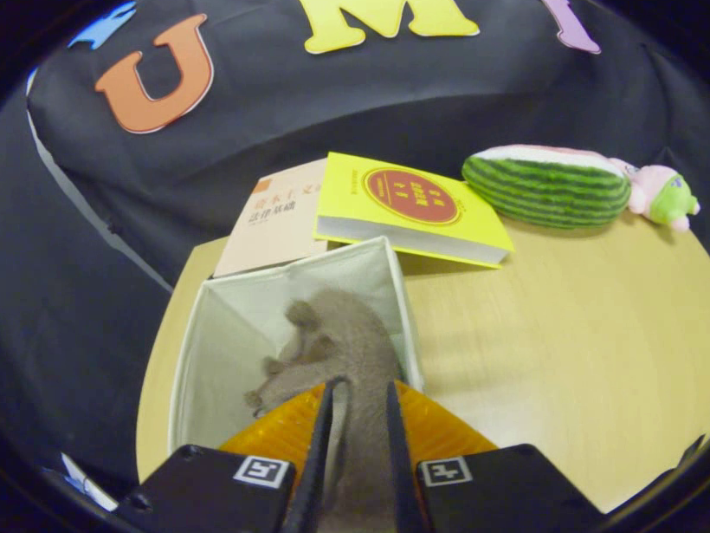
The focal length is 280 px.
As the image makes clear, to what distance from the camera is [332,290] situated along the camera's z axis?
25.4 centimetres

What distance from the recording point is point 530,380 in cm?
23.8

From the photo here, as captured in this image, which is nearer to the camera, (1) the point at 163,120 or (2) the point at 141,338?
(1) the point at 163,120

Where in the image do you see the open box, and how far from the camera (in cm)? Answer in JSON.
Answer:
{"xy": [205, 341], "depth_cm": 21.8}

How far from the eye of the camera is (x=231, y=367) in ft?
0.785

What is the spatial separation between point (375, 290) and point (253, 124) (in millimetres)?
496

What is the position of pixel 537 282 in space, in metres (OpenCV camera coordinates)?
(0.249, 0.023, 0.322)

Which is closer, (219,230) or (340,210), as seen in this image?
(340,210)

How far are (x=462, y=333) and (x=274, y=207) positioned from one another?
13.38 inches

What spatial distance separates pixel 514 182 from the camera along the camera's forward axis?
1.096 feet

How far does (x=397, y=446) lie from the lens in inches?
3.04

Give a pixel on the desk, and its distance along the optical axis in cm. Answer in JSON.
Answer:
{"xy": [577, 341], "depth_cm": 24.6}

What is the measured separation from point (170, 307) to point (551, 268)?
719 mm

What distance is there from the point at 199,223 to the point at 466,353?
71.8 centimetres

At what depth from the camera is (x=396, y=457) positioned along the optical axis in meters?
0.071

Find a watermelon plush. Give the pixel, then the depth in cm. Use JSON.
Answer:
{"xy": [551, 185], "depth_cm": 29.8}

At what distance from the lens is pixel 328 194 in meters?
0.320

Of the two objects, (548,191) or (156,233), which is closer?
(548,191)

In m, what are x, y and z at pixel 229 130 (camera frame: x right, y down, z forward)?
(-0.274, -0.341, 0.491)

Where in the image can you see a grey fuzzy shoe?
(352, 341)

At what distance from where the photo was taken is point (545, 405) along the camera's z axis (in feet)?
0.688
